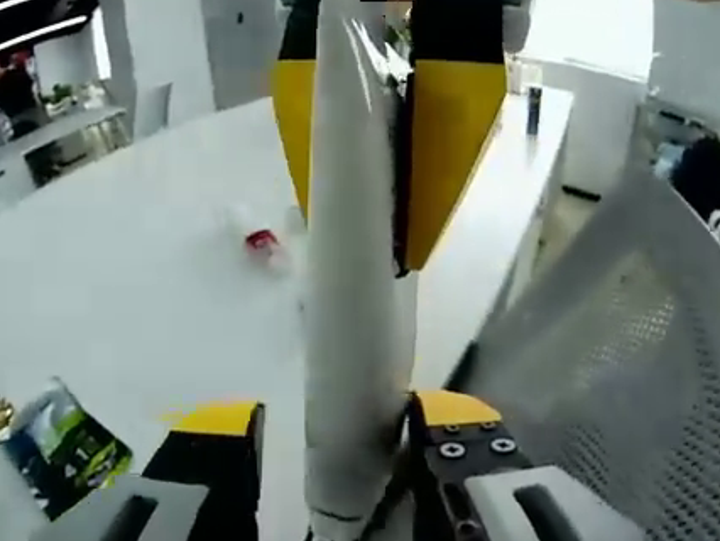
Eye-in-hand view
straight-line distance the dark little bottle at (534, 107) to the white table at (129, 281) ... 37.8 inches.
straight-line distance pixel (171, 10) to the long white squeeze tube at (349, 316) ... 127.3 inches.
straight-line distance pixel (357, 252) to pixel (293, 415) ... 9.7 inches.
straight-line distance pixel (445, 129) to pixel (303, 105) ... 1.3 inches.
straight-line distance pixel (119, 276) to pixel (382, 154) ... 19.3 inches.
